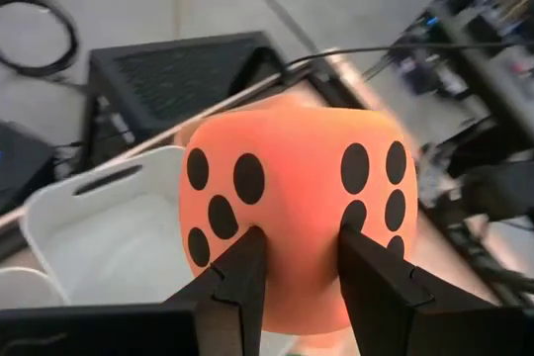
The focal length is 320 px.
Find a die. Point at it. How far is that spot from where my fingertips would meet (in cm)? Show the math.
Where the fingertips would meet: at (301, 237), depth ≈ 11.0 cm
Die: at (299, 172), depth ≈ 9.3 cm
Forward = object depth - fingertip depth = 9.3 - 11.0 = -1.7 cm
Right of the fingertips ≈ -0.2 cm
Down from the fingertips ≈ -2.2 cm
Total distance = √(forward² + right² + down²) = √((-1.7)² + (-0.2)² + (-2.2)²) = 2.8 cm
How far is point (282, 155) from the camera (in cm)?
9.4
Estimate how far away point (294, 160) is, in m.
0.093
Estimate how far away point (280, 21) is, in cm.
225.6
